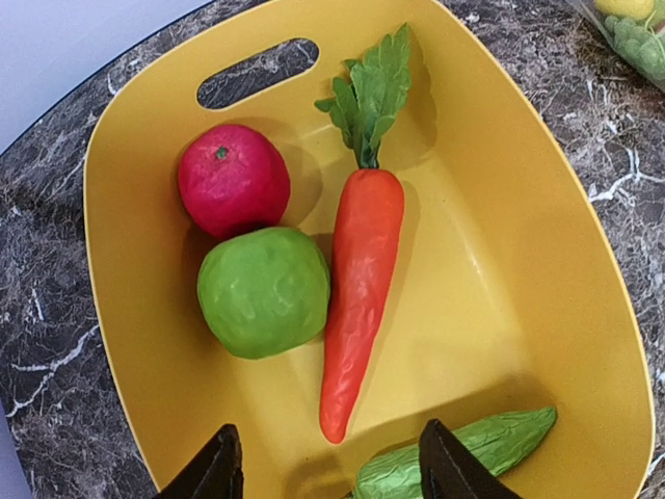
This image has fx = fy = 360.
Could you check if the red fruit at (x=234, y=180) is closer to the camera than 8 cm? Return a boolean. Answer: false
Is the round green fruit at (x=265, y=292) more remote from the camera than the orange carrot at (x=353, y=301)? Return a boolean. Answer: false
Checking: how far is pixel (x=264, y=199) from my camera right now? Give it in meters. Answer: 0.211
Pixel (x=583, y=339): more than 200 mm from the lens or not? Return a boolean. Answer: false
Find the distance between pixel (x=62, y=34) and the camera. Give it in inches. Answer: 11.5
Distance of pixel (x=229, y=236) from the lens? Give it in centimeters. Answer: 22.5
